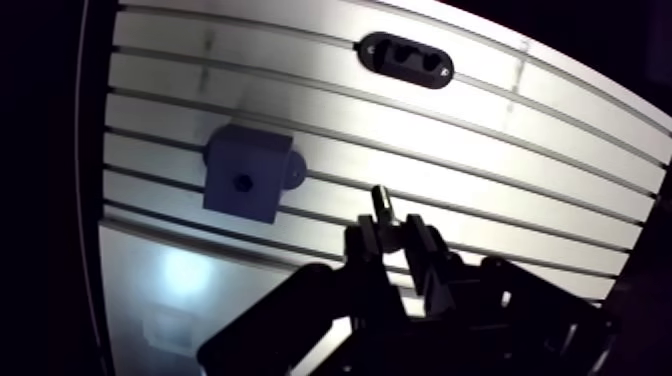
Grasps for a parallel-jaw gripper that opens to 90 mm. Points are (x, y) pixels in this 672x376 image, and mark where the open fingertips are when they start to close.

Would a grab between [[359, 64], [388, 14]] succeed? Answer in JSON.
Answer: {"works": false, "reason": "slips"}

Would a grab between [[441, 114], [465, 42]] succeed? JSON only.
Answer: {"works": false, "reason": "slips"}

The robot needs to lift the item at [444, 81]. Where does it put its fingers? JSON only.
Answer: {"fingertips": [[398, 91], [414, 31]]}

